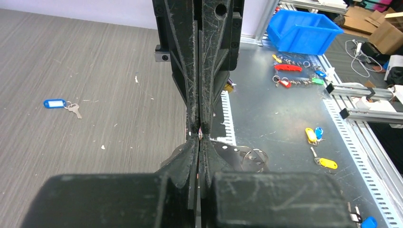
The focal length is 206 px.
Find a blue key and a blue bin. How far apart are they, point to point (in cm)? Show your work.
Blue key: pixel (54, 103), depth ≈ 50.5 cm
Blue bin: pixel (304, 33), depth ≈ 76.1 cm
Difference across the image ≈ 79.8 cm
Depth difference = 76.1 − 50.5 = 25.6 cm
Total distance = √(difference across the image² + depth difference²) = √(79.8² + 25.6²) = 83.8 cm
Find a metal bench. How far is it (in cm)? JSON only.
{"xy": [276, 119], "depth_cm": 60.7}
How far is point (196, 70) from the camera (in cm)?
13.5
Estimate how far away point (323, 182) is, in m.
0.034
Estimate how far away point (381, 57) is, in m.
2.539
